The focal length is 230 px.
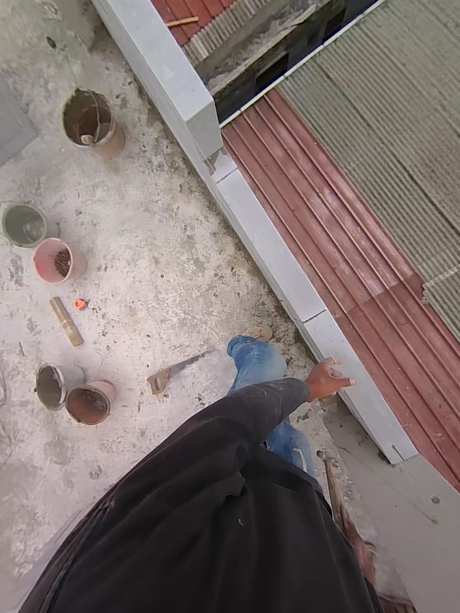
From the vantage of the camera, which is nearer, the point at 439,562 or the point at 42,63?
the point at 439,562

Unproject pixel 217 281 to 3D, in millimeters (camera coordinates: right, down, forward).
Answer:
(-69, -141, 1290)

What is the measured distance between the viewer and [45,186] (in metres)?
1.36

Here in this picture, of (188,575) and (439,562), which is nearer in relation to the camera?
(188,575)

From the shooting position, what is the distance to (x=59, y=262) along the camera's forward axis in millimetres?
1293

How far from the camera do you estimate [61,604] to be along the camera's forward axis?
4.76 inches

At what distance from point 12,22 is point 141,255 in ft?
4.94

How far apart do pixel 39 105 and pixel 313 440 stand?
8.091 ft

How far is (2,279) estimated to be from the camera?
1.43m

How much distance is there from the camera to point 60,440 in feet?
4.56

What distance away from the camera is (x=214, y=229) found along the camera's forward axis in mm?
1269

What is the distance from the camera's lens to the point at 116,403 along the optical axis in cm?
137.3

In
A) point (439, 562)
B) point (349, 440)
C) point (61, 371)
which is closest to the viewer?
point (439, 562)

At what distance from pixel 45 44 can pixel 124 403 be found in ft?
6.88

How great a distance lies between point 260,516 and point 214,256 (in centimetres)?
116.1

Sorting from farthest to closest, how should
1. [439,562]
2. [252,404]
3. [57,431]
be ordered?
[57,431] → [439,562] → [252,404]

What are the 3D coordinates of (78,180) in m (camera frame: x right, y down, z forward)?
(-0.892, -0.744, 1.337)

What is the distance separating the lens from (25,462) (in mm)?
1410

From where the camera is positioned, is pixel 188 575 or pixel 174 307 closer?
pixel 188 575

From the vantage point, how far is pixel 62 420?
138.7 cm

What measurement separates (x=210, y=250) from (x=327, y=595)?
124.0cm

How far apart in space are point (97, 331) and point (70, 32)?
65.50 inches

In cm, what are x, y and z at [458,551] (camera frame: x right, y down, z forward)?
(55.0, 59.1, 54.7)
